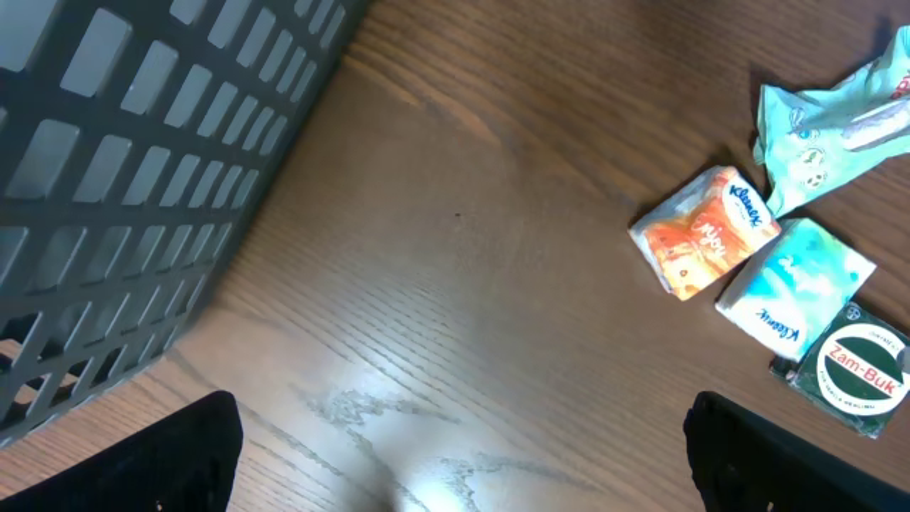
<question>What is the lateral distance, with direction, from the gripper tips to the orange packet at pixel x=708, y=226?</question>
<answer>14.8 cm right to line up with the orange packet at pixel x=708, y=226.</answer>
<question>How far must the fingertips go to be at the teal Kleenex pack at pixel x=785, y=297?</question>
<answer>Around 26.5 cm to the teal Kleenex pack at pixel x=785, y=297.</answer>
<question>By how much should the gripper move forward to bring its tips level with the green packet at pixel x=848, y=376?</question>
<answer>14.7 cm or so.</answer>
<question>Suppose you drive the end effector forward by 10 cm. Would you still come up short of the orange packet at pixel x=708, y=226?</question>
<answer>yes</answer>
<question>Looking at the image, how far left or right of the fingertips is the green packet at pixel x=848, y=376?</question>
<answer>I'd say 23.7 cm right.</answer>
